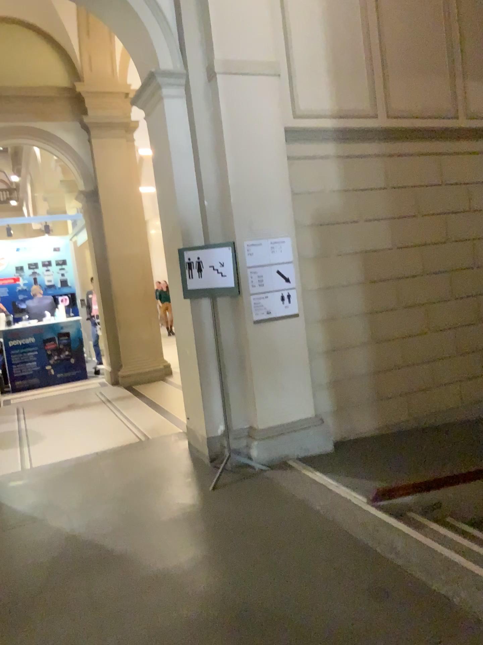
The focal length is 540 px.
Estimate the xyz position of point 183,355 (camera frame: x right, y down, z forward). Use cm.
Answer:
(-52, 31, 477)

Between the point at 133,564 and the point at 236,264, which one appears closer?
the point at 133,564

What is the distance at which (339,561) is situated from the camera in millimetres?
2807

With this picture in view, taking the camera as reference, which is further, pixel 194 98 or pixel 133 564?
pixel 194 98

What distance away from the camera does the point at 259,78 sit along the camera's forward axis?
432 cm

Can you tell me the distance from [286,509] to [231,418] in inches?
43.7

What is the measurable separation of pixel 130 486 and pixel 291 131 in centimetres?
323

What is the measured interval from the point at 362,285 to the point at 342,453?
1516 mm

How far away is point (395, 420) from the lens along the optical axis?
195 inches

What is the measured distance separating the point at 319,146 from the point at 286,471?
279cm

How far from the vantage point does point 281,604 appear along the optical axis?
251cm

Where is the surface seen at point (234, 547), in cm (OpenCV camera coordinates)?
(-5, 130, 310)

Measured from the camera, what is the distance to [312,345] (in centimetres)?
464

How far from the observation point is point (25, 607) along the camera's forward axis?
276 centimetres

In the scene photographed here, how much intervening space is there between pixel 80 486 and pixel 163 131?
2.99m

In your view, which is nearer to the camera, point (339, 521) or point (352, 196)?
point (339, 521)

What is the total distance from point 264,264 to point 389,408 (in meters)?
1.82

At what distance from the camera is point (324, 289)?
15.8 ft

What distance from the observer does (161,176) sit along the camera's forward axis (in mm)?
4535

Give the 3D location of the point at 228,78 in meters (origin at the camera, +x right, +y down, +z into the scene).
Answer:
(-0.11, -1.89, 4.20)

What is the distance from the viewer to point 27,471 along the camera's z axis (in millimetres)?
4840

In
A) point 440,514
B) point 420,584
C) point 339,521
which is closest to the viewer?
point 420,584

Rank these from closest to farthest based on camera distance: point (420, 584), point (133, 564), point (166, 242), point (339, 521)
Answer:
point (420, 584), point (133, 564), point (339, 521), point (166, 242)
